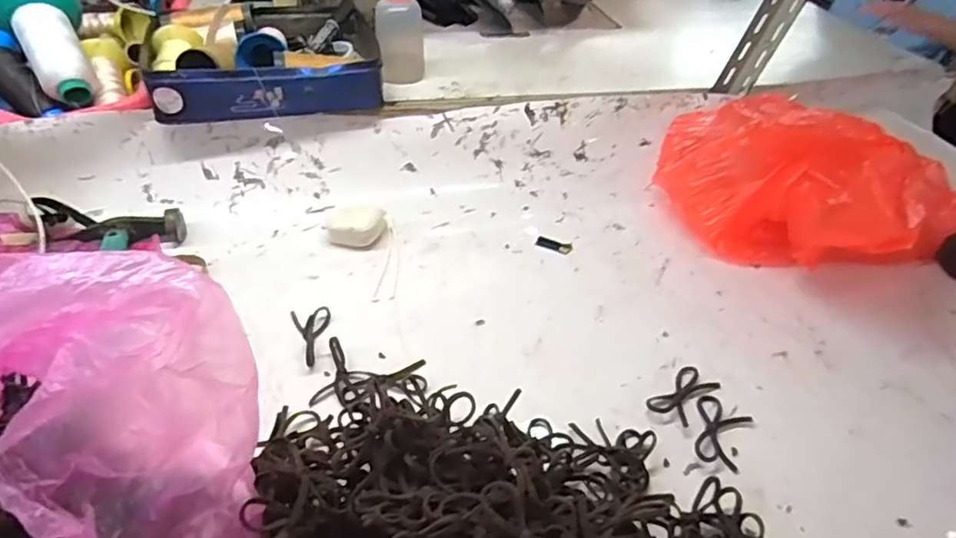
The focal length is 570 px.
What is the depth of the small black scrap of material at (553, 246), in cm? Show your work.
Edges: (536, 240), (571, 250)
Actual span ≈ 4.3 cm
Span in the image = sqrt((571 - 536)^2 + (250 - 240)^2) = 36 px
Depth = focal length * actual span / span in the image = 570 * 4.3 / 36 = 68.1 cm
